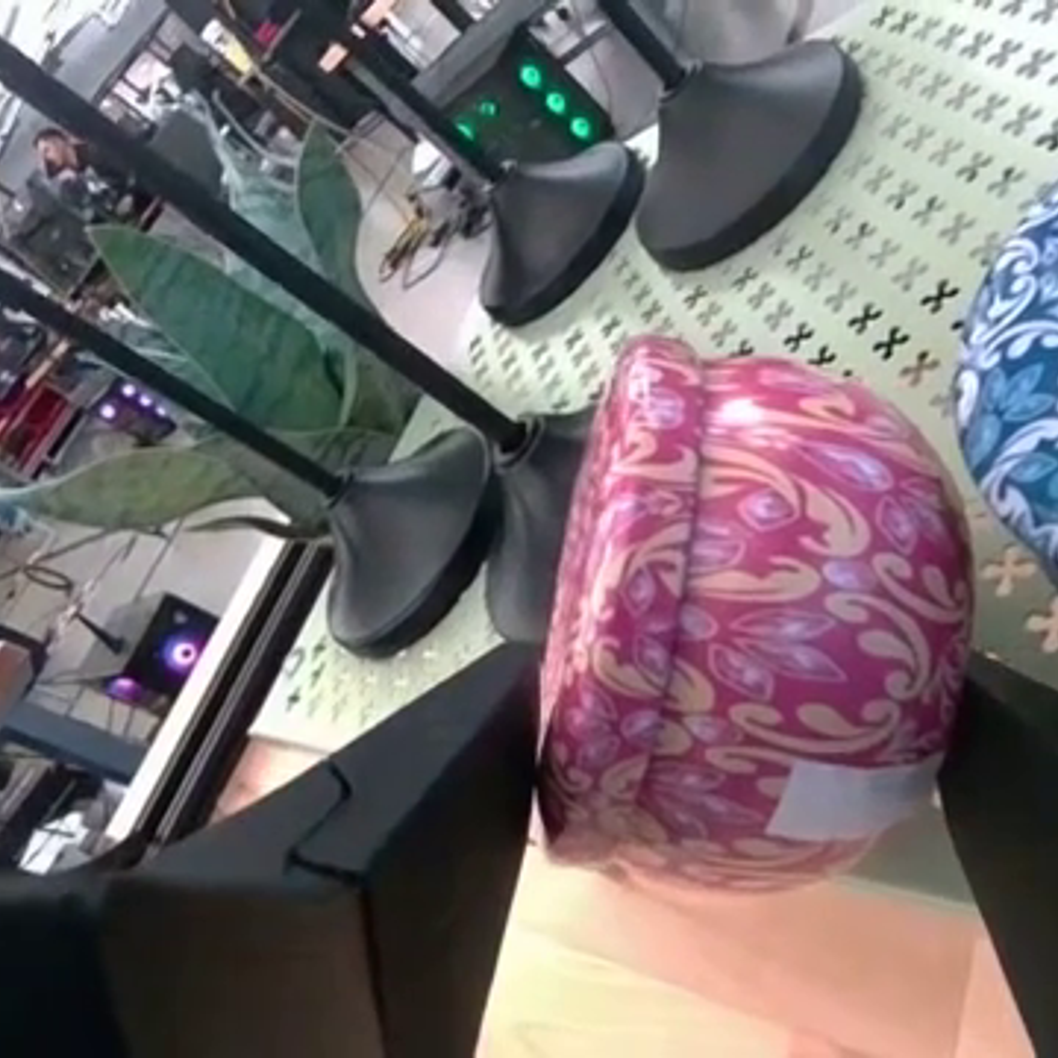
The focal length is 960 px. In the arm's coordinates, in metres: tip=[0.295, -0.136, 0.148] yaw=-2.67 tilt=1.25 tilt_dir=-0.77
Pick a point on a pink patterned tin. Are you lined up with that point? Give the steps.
Pink patterned tin: pixel (747, 618)
Spot straight below the gripper: (747, 685)
Error right in the image ≈ 0.018 m
Error up in the image ≈ -0.011 m, ignoring height (the point only appears above the landing spot because of the viewpoint)
Image right, in the arm's axes = (cos(yaw), sin(yaw)) = (cos(-2.67), sin(-2.67)) = (-0.891, -0.454)
Image up, in the arm's axes = (-sin(yaw), cos(yaw)) = (0.454, -0.891)
Move = error right × image right + error up × image up = 0.018 × (-0.891, -0.454) + (-0.011) × (0.454, -0.891) = (-0.021, 0.002) m
Target = tip + move = (0.295, -0.136) + (-0.021, 0.002) = (0.274, -0.134) m
Length of the move = √((-0.021)² + 0.002²) = 0.021 m
Lined up (within 0.02 m)? 0.021 ≥ 0.02, so no
